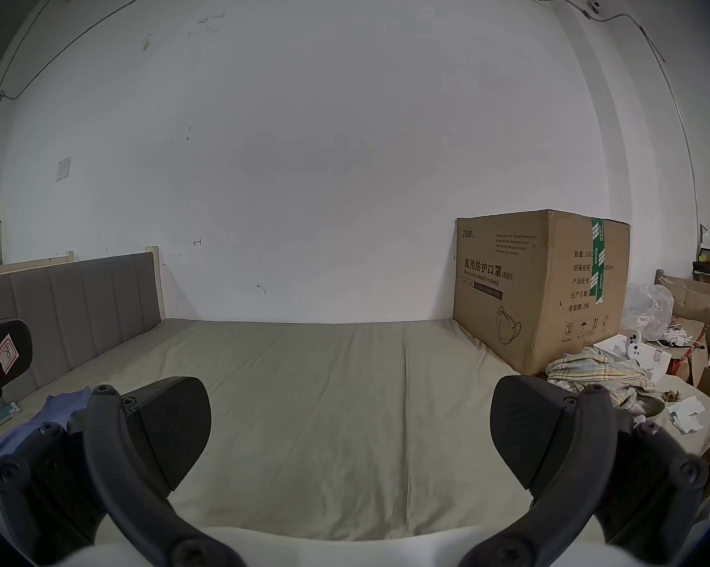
Say the depth of point (218, 105). I need it in cm. Leave out the unit. Answer: 93.2
Say how much deeper point (348, 324) sits than point (496, 318). I need it in cm. Leave out the unit. Answer: 30.9
From where this photo was taken, how far away is point (431, 150)? I need it in cm. Leave out the unit. Answer: 103.6
What's the distance to point (356, 330) from the camera position? I need it in cm. Leave out the unit. Answer: 107.6
how about point (427, 173), is it farther than 62 cm from the camera
Answer yes or no. Answer: yes
